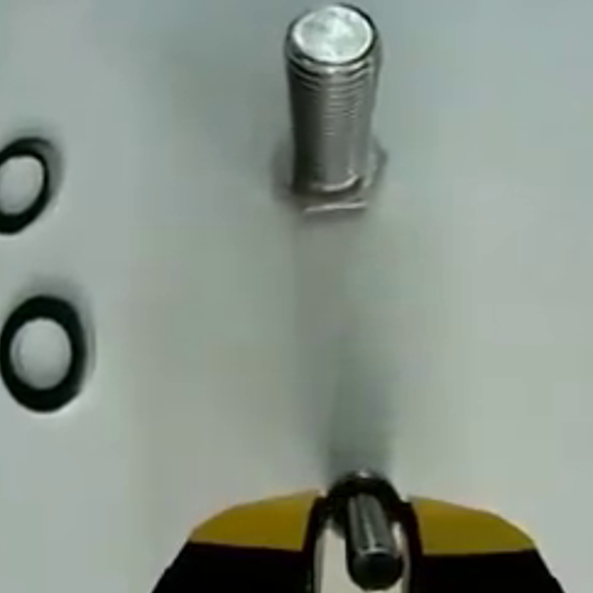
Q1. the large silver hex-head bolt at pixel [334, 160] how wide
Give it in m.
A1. around 0.018 meters

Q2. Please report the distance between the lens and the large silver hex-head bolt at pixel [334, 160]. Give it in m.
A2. around 0.127 meters

